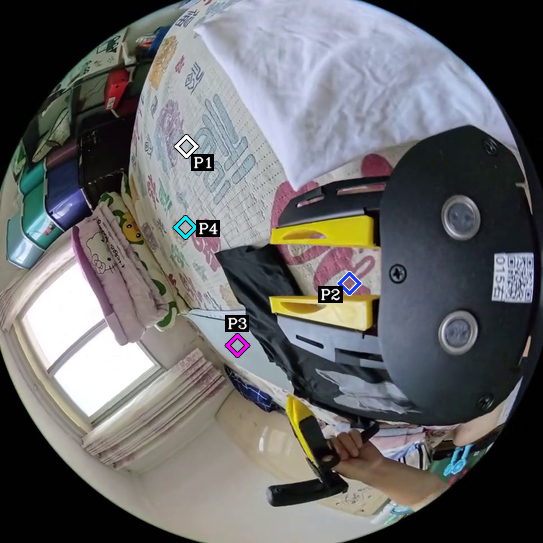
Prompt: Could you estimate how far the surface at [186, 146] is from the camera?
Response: 9.2 inches

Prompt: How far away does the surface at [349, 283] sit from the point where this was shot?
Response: 7.9 inches

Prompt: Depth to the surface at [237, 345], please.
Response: 25.9 inches

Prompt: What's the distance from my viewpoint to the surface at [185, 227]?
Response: 15.5 inches

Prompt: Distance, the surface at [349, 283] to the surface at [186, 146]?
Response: 15.3 inches

